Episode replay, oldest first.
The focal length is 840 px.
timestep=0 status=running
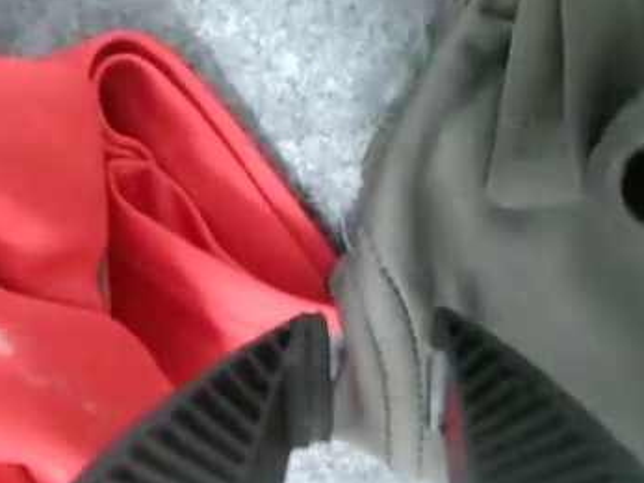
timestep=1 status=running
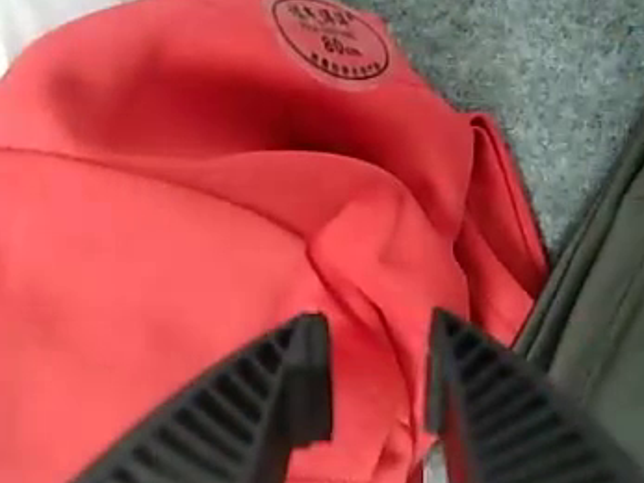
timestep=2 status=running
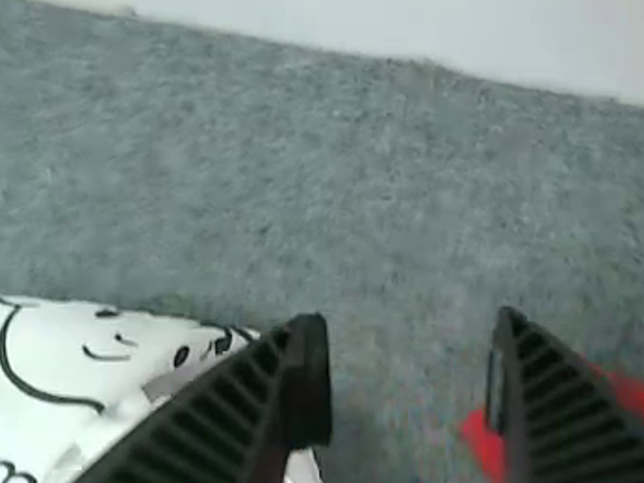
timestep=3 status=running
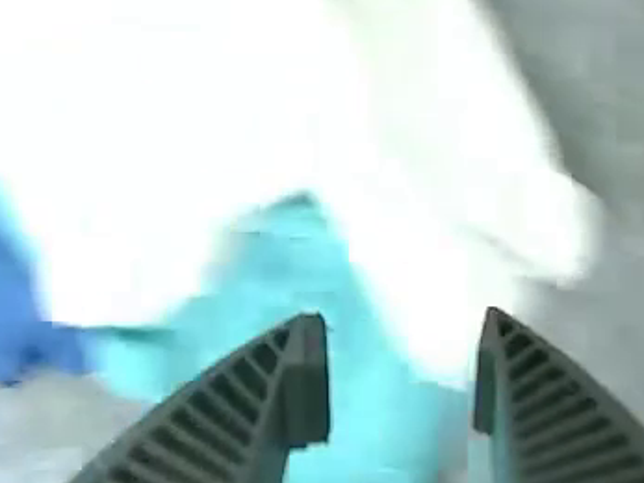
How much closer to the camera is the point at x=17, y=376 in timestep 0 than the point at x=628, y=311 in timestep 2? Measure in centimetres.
27.5 centimeters
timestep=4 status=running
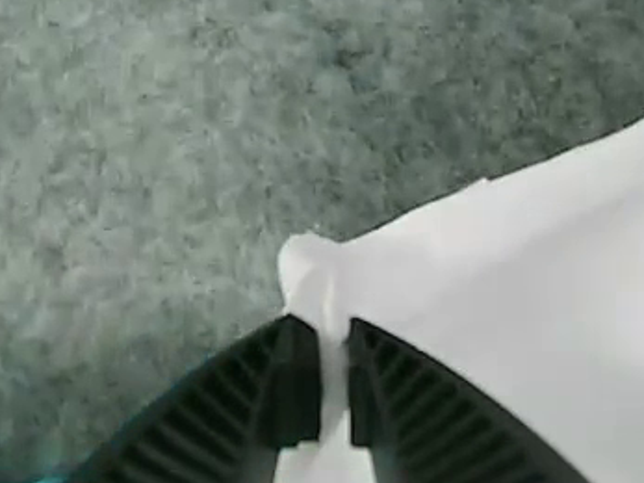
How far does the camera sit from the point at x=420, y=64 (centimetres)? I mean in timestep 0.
16.3 centimeters
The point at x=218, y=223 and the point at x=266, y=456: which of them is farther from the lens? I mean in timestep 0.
The point at x=218, y=223
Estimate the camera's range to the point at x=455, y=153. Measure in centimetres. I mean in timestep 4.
15.5 centimeters
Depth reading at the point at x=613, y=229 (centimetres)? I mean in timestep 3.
27.0 centimeters
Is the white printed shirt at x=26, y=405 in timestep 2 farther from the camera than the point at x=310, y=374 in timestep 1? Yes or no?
Yes
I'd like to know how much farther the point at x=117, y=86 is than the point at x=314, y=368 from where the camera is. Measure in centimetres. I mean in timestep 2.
35.5 centimeters
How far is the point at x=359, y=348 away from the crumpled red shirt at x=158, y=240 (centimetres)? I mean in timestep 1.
7.2 centimeters
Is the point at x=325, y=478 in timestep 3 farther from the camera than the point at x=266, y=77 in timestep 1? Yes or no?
Yes
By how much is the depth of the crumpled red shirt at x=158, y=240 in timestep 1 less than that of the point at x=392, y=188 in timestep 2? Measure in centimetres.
29.8 centimeters
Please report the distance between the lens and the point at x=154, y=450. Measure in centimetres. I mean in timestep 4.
10.1 centimeters
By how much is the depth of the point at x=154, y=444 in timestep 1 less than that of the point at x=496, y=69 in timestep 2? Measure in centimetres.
37.1 centimeters
